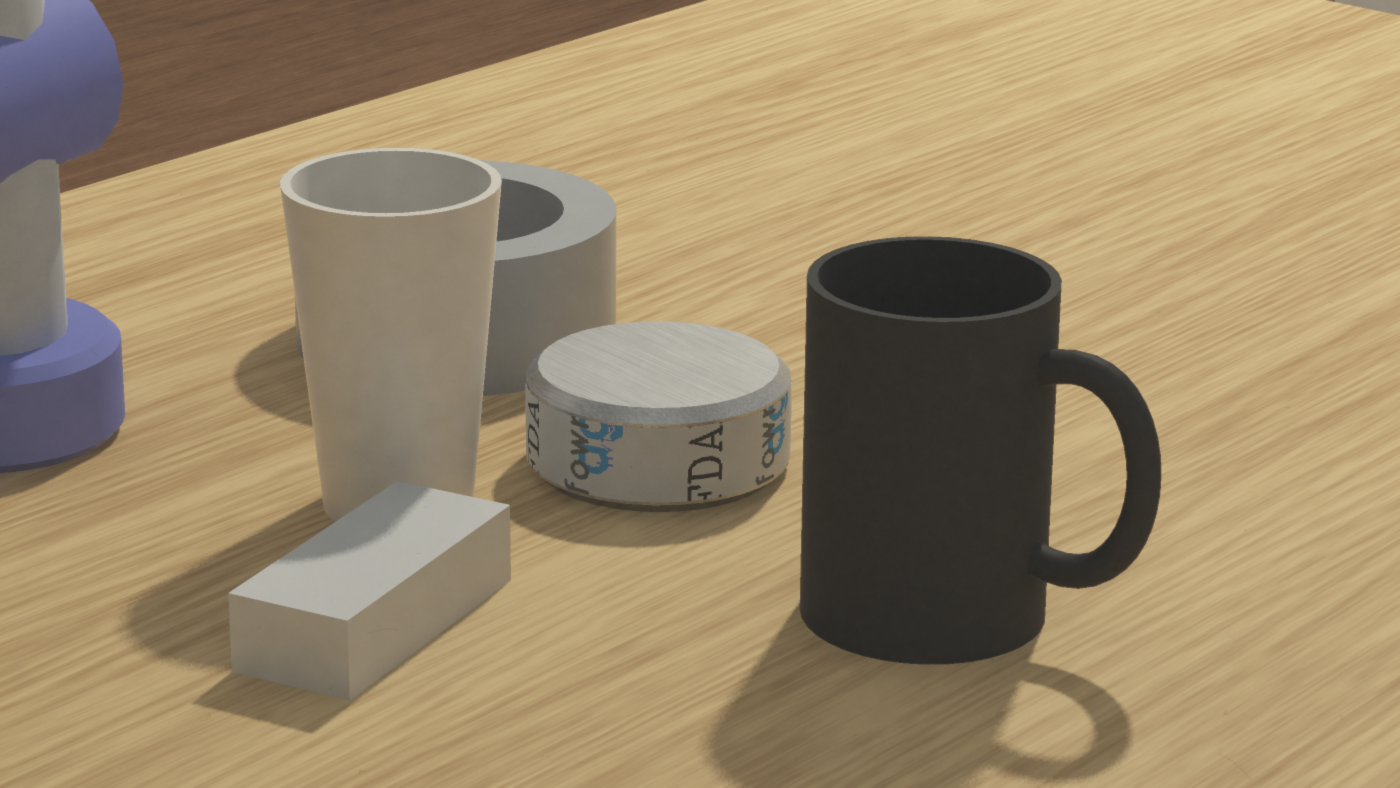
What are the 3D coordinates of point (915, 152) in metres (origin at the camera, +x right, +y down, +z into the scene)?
(0.088, -0.099, 1.462)

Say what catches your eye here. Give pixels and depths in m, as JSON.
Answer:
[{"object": "mug", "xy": [946, 450], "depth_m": 0.990}, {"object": "can", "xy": [658, 416], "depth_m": 1.100}]

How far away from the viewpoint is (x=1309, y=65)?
5.205ft

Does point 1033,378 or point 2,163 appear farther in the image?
point 2,163

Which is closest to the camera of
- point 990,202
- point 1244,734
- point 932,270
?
point 1244,734

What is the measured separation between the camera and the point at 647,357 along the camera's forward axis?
3.746ft

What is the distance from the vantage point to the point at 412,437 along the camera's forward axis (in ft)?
3.552

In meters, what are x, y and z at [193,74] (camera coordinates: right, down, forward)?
(-0.532, -0.335, 3.743)

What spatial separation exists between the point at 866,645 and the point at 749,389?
0.418 ft

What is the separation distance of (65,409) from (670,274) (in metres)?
0.270

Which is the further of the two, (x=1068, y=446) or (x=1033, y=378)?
(x=1068, y=446)

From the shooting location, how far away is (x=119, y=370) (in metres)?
1.161

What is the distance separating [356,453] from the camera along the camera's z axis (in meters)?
1.087

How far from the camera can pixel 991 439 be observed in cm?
99.2

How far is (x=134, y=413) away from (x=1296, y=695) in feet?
1.344

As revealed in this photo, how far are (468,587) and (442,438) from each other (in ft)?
0.209

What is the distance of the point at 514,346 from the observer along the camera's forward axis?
1.202 m

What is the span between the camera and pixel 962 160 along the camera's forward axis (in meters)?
1.453
